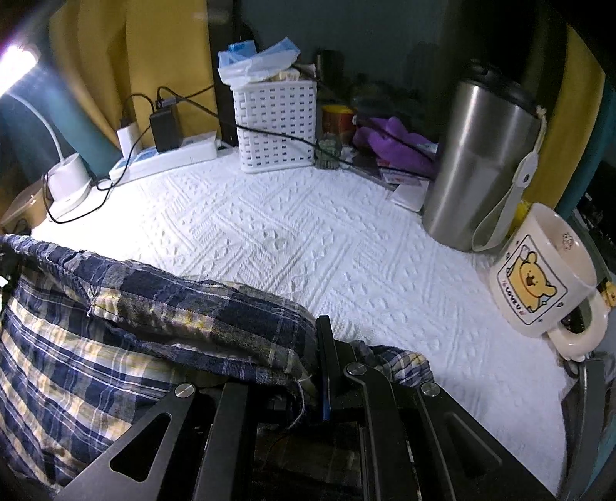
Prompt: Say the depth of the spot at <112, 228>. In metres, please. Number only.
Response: 0.213

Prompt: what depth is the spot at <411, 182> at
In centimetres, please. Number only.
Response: 25.4

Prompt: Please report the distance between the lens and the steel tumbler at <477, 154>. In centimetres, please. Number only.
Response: 13.0

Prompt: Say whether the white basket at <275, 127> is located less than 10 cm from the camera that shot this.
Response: No.

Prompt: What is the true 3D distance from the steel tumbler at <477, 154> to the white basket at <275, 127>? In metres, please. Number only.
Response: 0.210

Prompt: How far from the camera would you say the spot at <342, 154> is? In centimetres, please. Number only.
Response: 29.0

